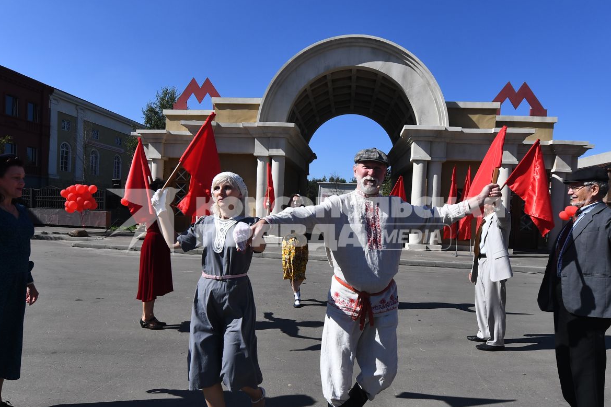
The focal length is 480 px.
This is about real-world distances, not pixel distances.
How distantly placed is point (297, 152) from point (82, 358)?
18.5 meters

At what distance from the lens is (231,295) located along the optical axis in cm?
323

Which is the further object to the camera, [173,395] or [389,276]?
[173,395]

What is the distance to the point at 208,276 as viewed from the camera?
332 centimetres

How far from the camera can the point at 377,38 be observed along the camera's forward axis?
18655mm

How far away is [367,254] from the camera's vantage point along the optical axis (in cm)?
327

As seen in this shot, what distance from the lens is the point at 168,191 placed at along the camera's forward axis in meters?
5.32

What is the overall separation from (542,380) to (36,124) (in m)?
43.2

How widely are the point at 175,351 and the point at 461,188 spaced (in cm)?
1699

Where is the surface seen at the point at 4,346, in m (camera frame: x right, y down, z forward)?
(-2.22, 1.06, 3.48)

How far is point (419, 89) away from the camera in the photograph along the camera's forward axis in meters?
18.8

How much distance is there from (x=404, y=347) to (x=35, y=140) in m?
41.5

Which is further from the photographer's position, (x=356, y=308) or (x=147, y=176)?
(x=147, y=176)

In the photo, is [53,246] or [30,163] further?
[30,163]

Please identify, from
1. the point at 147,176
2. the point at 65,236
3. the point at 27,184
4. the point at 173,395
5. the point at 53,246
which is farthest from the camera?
the point at 27,184

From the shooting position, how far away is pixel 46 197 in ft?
85.2

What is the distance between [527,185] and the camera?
5760 millimetres

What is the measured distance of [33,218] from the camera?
2452 centimetres

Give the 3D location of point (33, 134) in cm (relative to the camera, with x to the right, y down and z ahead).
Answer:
(-2216, -562, 3913)

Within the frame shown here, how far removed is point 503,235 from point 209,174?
12.2ft

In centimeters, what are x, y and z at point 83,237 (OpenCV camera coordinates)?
(-940, 148, 2021)

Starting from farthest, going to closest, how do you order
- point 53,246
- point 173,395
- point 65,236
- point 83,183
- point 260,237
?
point 83,183 → point 65,236 → point 53,246 → point 173,395 → point 260,237

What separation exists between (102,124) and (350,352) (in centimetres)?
4956
